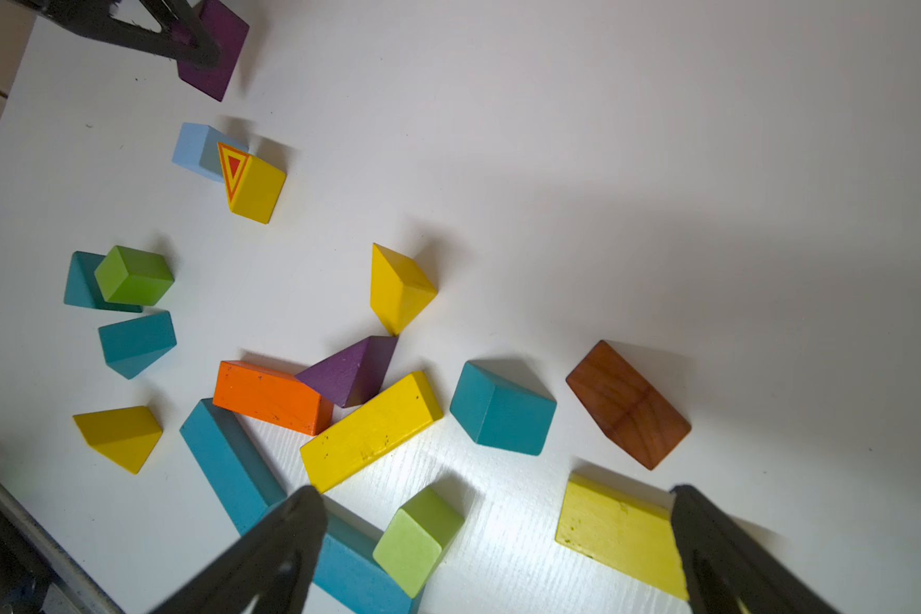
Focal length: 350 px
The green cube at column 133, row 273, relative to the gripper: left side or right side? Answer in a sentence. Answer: I'd say left.
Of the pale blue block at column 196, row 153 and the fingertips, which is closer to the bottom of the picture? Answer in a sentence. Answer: The fingertips are nearer the bottom of the picture than the pale blue block at column 196, row 153.
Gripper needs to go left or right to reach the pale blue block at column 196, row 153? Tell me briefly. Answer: Looks like left.
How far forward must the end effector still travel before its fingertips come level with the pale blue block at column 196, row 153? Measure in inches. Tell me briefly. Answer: Around 8.3 inches to go.
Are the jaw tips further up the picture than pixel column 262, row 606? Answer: Yes.
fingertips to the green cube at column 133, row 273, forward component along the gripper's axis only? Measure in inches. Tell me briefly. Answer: Approx. 7.0 inches.
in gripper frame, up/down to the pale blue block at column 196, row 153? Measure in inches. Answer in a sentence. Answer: Shift 2.7 inches up to line up.
